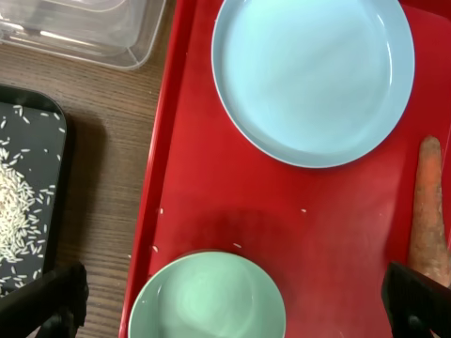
Do you know how far the fingertips are from the carrot? Use millimeters.
=> 257
What's the left/right, up/down, in/out move that gets the jaws onto the plate @ x=313, y=56? Use millimeters. Use signs: + is left and up and forward.
=> -70, 43, 224
